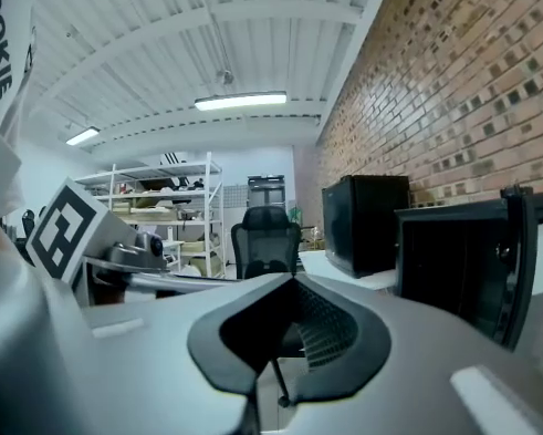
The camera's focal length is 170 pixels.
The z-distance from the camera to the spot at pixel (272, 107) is 237.8 cm.
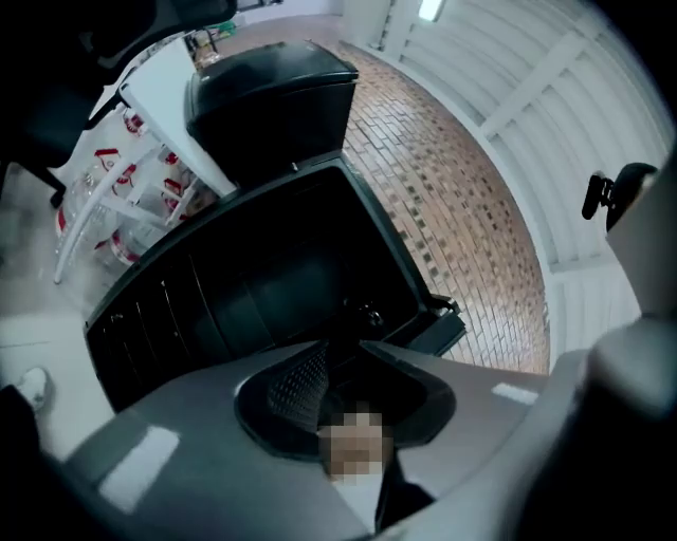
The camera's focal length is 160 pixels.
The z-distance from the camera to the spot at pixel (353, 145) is 68.7 cm.
